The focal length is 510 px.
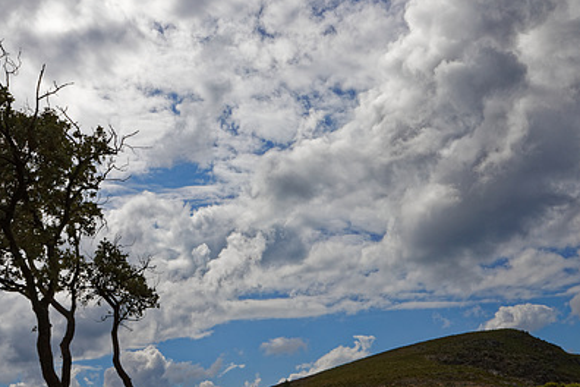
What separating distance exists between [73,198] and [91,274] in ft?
23.6

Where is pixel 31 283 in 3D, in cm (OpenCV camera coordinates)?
(-1023, 357, 1912)

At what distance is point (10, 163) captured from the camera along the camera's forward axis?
20454mm

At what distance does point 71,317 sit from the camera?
2208 centimetres

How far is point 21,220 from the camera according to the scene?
73.8 feet

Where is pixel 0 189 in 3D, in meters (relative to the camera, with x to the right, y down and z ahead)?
(-12.31, -0.15, 20.53)

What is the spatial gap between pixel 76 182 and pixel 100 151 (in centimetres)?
178

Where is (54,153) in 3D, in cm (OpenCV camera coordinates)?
(-997, -169, 2066)

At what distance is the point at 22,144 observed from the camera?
20315 millimetres

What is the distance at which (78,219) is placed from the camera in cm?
2454

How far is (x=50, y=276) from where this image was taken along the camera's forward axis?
21652 mm

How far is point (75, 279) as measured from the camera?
23460 millimetres

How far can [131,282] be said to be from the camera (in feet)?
96.4

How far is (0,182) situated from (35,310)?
557 cm

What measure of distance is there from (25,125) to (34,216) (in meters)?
4.32

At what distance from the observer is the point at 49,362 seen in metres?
19.0
